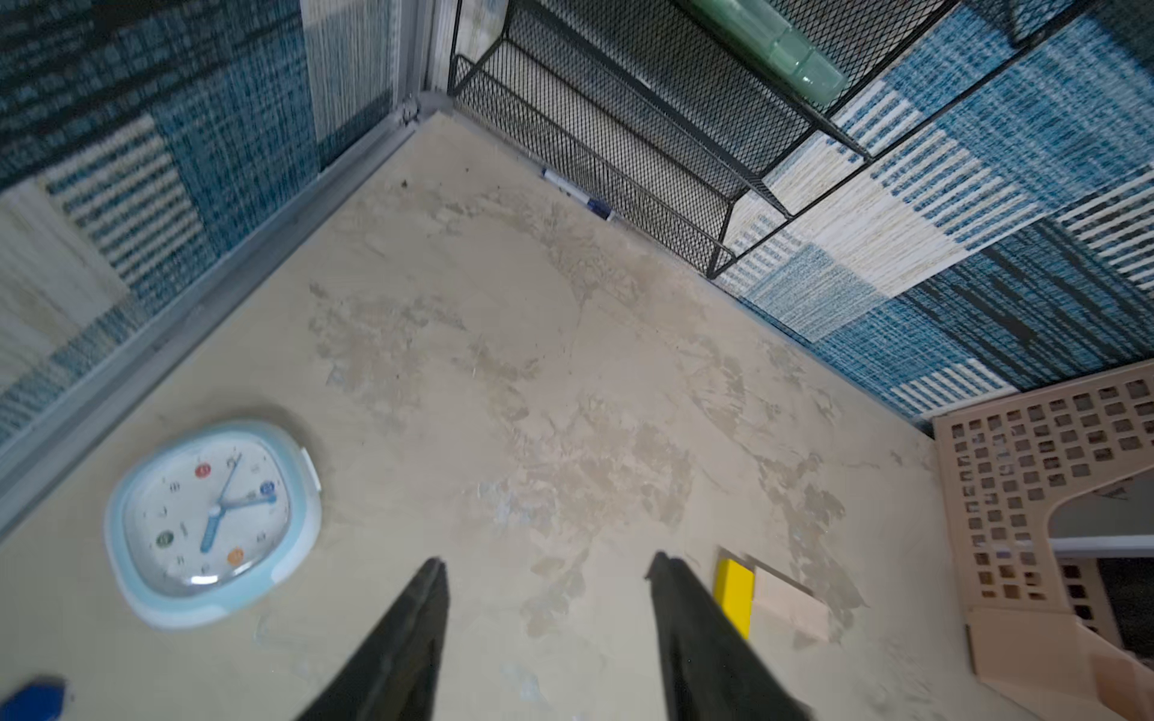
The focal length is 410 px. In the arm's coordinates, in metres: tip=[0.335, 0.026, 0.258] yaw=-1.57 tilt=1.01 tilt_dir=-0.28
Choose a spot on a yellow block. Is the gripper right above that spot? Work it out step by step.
Yellow block: pixel (735, 577)
Where the gripper would land: (428, 580)
Offset right in the picture ~ 0.270 m
Offset up in the picture ~ 0.001 m
Picture right, in the arm's axes = (cos(yaw), sin(yaw)) = (cos(-1.57), sin(-1.57)) = (0.001, -1.000)
Picture up, in the arm's axes = (-sin(yaw), cos(yaw)) = (1.000, 0.001)
Move = offset right * picture right + offset up * picture up = 0.270 * (0.001, -1.000) + 0.001 * (1.000, 0.001) = (0.001, -0.270) m
Goal = tip + move = (0.335, 0.026) + (0.001, -0.270) = (0.336, -0.244) m
Length of the move = sqrt(0.001**2 + (-0.270)**2) = 0.270 m
Lined up (within 0.02 m)? 0.270 >= 0.02, so no
